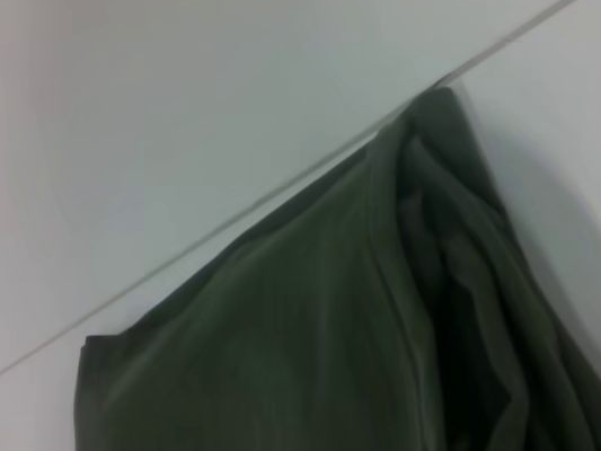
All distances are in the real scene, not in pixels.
**Distance between pixel (109, 102) and pixel (479, 450) please**
39.6 cm

**What's the as-the-crow-flies distance from pixel (126, 291) to pixel (555, 237)?**
27.7 cm

**Which is more close to camera, pixel (479, 450) or pixel (109, 102)?**
Pixel (479, 450)

